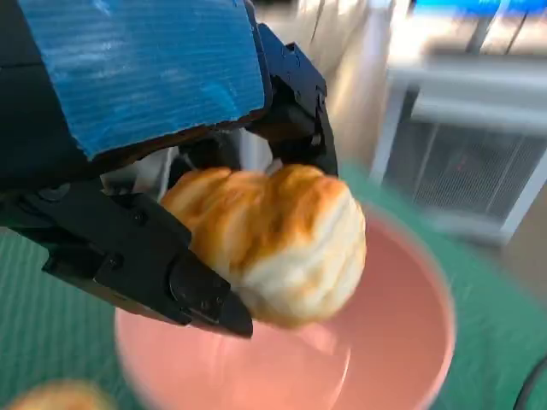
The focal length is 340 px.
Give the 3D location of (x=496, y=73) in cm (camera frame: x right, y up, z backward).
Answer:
(54.7, 32.6, -81.1)

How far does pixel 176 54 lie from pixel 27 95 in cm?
2.5

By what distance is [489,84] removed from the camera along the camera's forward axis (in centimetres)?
82.5

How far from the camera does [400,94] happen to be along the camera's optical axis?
3.132 feet

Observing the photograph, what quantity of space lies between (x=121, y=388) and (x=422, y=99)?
94.1 centimetres

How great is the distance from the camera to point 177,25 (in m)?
0.060

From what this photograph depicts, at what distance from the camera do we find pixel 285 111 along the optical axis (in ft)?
0.372

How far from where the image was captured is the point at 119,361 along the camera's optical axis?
9.96 inches

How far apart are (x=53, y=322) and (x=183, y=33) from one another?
0.990ft

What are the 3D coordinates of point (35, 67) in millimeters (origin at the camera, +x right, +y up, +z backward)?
(-34, 20, -47)

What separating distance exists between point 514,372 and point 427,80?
2.619 feet

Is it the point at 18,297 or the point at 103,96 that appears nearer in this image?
the point at 103,96

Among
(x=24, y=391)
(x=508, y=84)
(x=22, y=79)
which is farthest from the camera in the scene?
(x=508, y=84)

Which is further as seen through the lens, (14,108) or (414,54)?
(414,54)

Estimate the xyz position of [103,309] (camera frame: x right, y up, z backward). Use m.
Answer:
(-0.146, -0.089, -0.289)

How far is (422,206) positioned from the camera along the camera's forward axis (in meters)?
1.169

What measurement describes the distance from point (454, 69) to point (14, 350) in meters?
0.982

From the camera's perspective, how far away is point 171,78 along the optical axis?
0.060m

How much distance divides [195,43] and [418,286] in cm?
19.7

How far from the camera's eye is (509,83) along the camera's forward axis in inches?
31.77

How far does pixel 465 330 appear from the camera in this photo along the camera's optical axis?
0.920ft

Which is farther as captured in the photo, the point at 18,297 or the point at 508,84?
the point at 508,84

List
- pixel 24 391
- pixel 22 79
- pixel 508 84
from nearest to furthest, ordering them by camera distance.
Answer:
pixel 22 79 < pixel 24 391 < pixel 508 84
